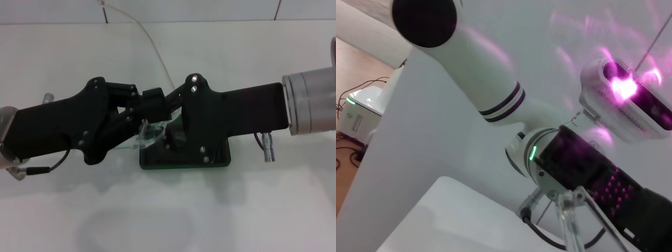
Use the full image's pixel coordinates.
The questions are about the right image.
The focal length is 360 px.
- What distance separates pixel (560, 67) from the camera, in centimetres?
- 62.0 cm
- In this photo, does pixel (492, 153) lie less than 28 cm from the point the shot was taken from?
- no
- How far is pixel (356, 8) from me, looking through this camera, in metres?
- 2.878 m
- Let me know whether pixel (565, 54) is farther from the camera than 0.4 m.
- yes
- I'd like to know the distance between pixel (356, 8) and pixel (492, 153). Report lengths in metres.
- 2.642 m
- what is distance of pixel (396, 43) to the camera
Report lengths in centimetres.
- 274.2 cm
